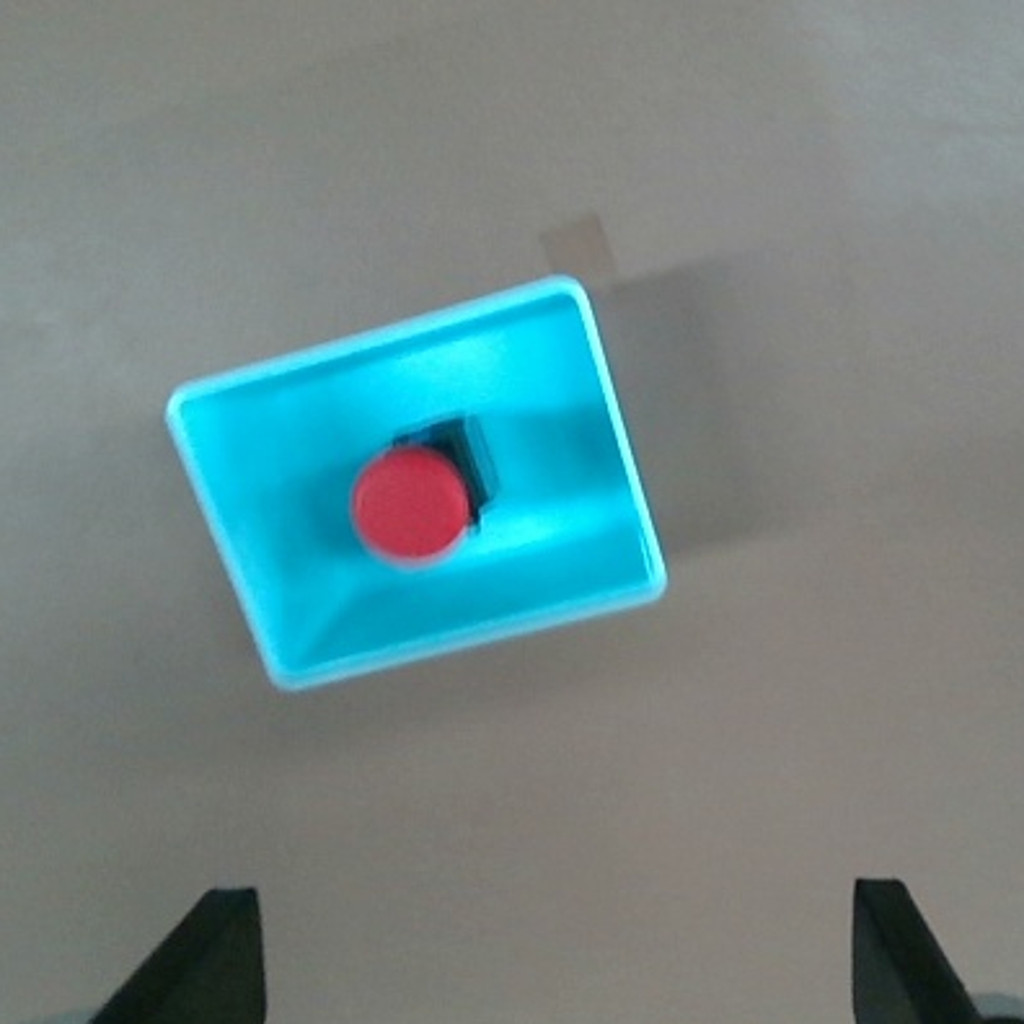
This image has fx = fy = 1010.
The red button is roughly 3.8 cm across.
